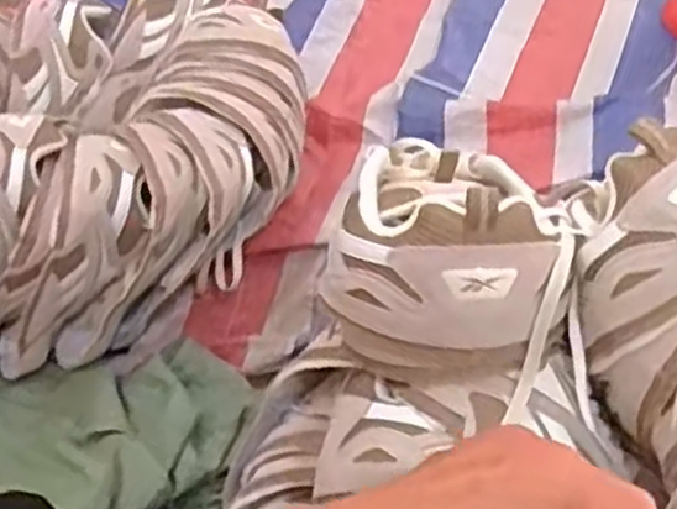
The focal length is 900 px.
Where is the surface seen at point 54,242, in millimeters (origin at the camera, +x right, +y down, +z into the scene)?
(-243, -12, 800)

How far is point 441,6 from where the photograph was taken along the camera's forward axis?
1192 millimetres

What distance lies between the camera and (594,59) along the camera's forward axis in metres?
1.115

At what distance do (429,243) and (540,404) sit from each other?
118 millimetres

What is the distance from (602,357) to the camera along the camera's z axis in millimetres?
487

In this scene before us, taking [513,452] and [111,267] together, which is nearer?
[513,452]

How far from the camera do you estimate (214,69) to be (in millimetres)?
900

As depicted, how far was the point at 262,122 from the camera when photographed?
0.884 meters

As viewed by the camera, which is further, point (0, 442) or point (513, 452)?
point (0, 442)

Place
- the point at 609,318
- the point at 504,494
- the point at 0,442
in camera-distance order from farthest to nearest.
the point at 0,442
the point at 609,318
the point at 504,494

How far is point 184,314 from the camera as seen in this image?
943 mm

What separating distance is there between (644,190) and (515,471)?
23.4cm

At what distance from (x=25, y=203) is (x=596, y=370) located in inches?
20.80

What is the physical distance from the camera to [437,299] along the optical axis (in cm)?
47.1

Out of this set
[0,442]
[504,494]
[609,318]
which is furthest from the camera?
[0,442]

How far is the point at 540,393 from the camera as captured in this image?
1.652 feet

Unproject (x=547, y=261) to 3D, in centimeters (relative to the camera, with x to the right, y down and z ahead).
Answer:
(11.2, 0.4, 47.1)

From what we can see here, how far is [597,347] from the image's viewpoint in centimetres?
49.1

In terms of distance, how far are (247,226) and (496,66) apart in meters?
0.418

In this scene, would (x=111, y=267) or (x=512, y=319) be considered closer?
(x=512, y=319)

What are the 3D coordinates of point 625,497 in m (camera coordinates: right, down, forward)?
(0.095, 0.079, 0.293)

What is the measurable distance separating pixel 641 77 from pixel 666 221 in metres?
0.691

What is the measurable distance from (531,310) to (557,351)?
49 mm
